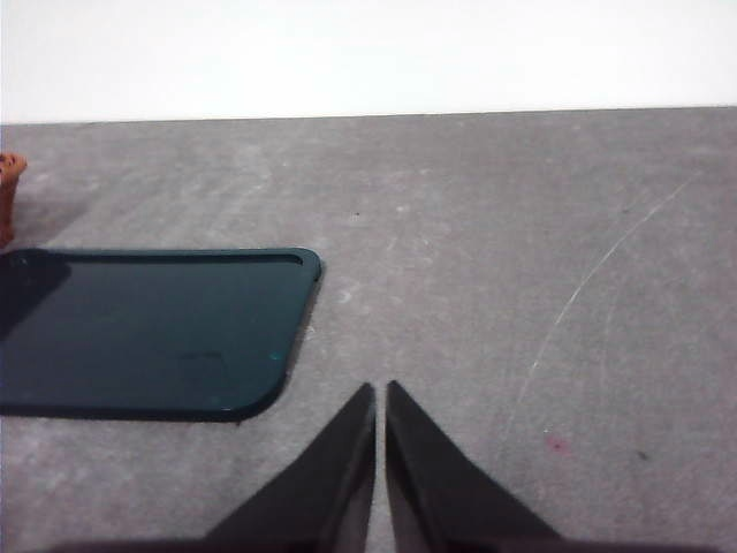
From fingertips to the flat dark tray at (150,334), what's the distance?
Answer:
The gap is 25.2 cm.
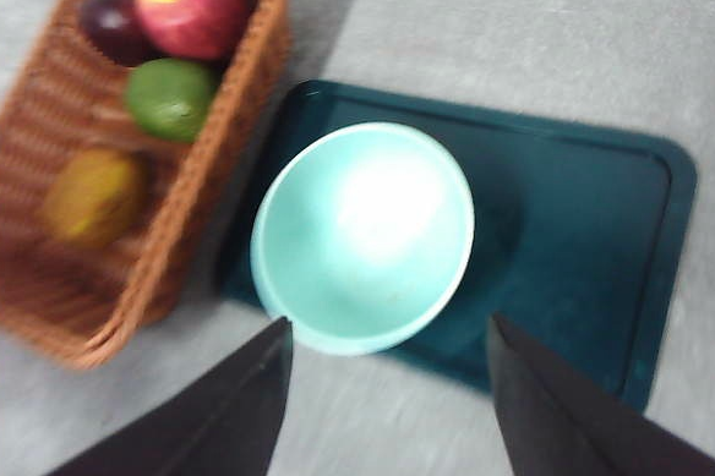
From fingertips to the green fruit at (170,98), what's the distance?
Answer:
The gap is 28.7 cm.
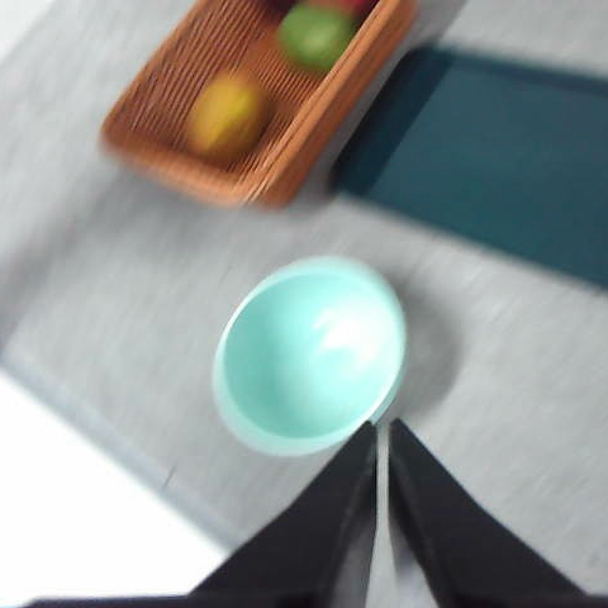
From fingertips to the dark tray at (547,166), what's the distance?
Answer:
The gap is 32.9 cm.
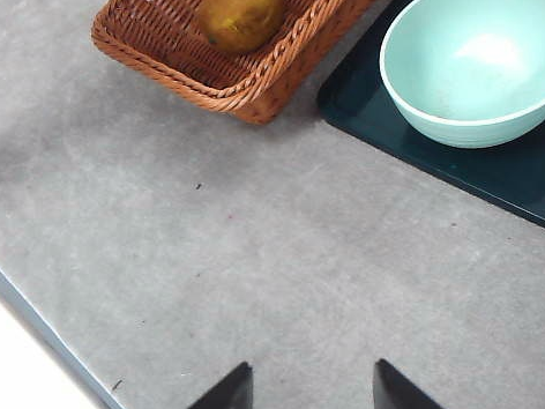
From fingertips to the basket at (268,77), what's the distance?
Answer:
The gap is 27.5 cm.
